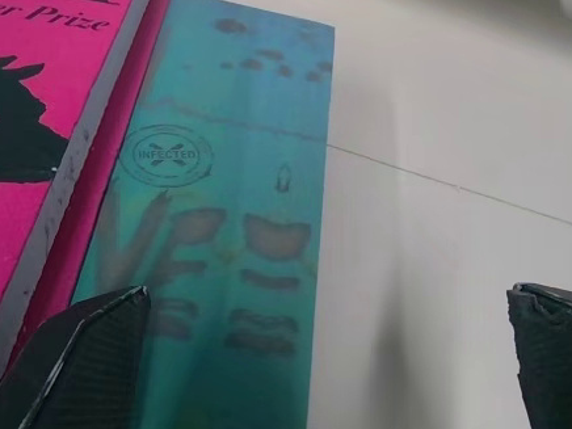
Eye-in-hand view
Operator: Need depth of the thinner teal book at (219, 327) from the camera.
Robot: 11.2 cm
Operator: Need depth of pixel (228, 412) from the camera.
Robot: 10.0 cm
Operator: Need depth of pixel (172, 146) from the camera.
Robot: 14.6 cm
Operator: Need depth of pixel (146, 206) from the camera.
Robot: 13.0 cm
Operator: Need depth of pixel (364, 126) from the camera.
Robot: 22.8 cm
